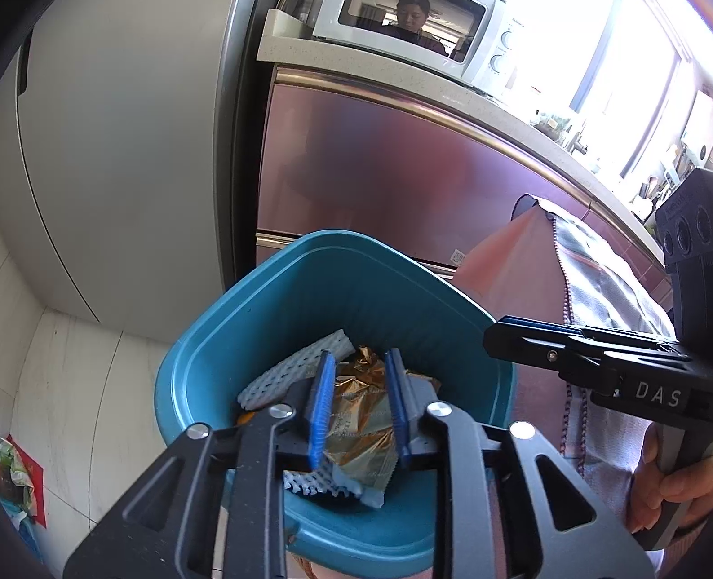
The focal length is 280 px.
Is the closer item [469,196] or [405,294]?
[405,294]

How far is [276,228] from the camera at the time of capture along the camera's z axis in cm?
52.1

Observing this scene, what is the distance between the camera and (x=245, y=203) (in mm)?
507

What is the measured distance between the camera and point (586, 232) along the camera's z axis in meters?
0.265

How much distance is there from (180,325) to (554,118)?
55.09 inches

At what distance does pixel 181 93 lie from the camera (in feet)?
0.733

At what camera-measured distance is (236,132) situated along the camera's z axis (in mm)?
351

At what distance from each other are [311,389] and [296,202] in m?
0.441

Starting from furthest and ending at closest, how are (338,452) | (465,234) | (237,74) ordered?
(465,234) → (237,74) → (338,452)

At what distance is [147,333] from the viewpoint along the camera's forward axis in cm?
64.5

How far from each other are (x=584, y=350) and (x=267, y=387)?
21.9cm

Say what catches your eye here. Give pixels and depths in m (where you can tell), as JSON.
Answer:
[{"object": "grey fridge", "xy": [108, 154]}, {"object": "teal bin", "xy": [275, 311], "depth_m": 0.209}, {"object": "microwave", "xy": [423, 33]}, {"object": "pale tiled floor", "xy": [77, 379]}, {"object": "pink cabinet fronts", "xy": [400, 176], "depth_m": 0.439}, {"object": "crinkled gold foil wrapper", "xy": [360, 401], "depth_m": 0.213}]

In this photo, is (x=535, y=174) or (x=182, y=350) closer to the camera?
(x=182, y=350)

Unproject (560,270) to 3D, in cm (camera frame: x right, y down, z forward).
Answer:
(17.0, -1.5, 18.4)

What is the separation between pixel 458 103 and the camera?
330 mm

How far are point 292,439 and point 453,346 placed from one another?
0.177 m

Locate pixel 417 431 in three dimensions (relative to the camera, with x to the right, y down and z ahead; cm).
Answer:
(1.8, 4.1, 7.2)

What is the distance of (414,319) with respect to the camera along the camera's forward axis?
0.228 metres
